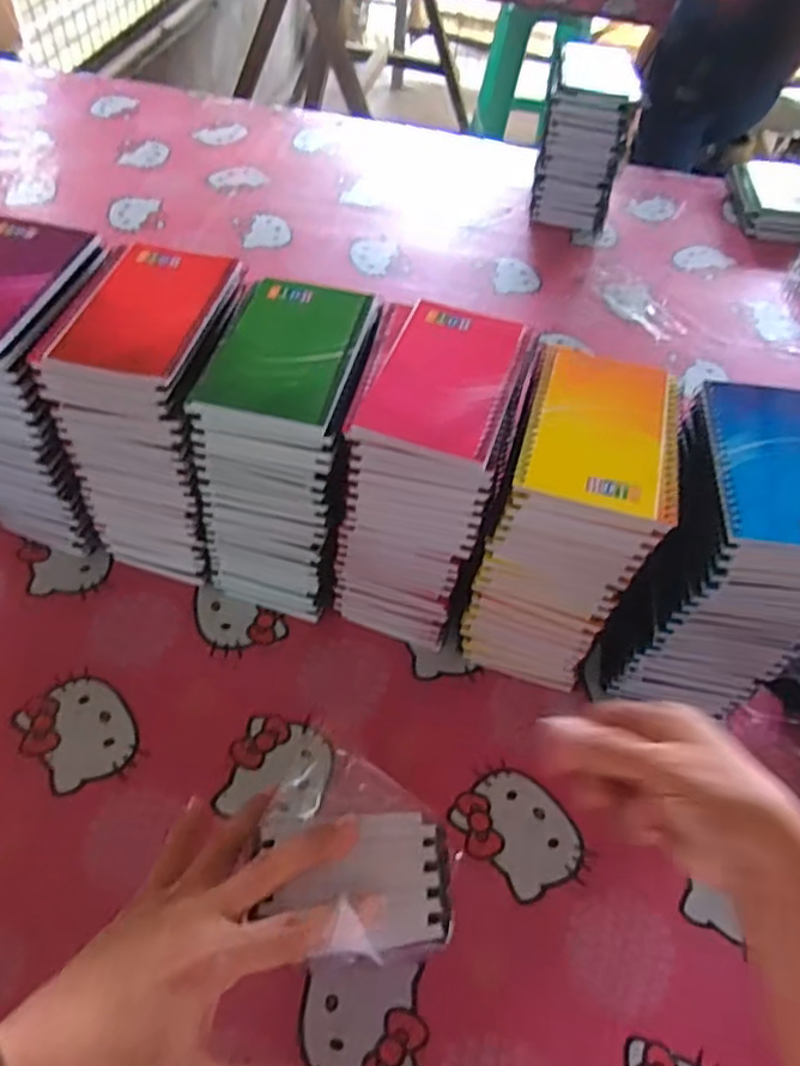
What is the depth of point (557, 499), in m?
0.459
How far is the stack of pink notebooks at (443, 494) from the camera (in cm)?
51.9
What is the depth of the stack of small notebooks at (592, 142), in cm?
90.4
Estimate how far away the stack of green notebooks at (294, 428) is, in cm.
52.6
